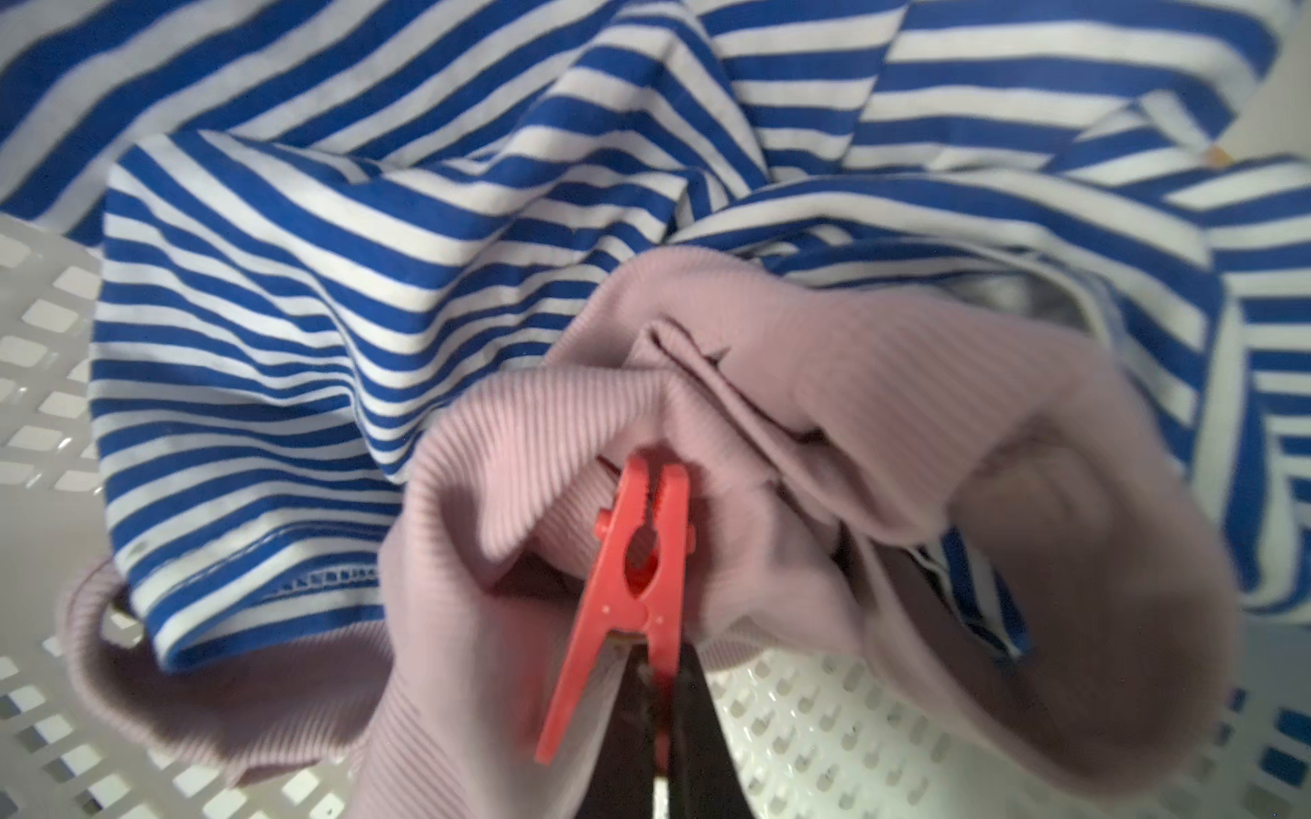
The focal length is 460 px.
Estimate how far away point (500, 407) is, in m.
0.078
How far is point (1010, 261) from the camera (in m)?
0.083
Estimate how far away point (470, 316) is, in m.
0.097
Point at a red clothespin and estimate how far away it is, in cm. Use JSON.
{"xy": [630, 601], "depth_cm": 8.1}
